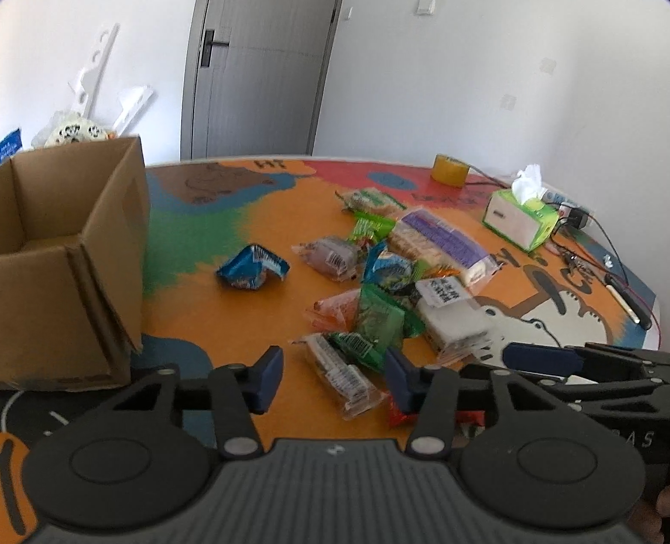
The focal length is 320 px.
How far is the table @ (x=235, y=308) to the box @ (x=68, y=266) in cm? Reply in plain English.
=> ~14.5 cm
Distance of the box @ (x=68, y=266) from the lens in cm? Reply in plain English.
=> Maybe 9.6 cm.
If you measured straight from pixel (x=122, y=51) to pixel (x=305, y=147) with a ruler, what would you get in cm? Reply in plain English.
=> Around 138.8 cm, point to point.
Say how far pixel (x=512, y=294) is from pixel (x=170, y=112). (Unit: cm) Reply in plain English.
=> Around 189.6 cm.
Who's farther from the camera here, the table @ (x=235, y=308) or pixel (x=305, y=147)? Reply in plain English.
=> My answer is pixel (x=305, y=147).
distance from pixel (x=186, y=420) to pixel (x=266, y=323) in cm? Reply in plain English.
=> approx 9.5 cm
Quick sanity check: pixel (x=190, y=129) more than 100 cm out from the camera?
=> Yes.
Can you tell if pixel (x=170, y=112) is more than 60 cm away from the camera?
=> Yes.
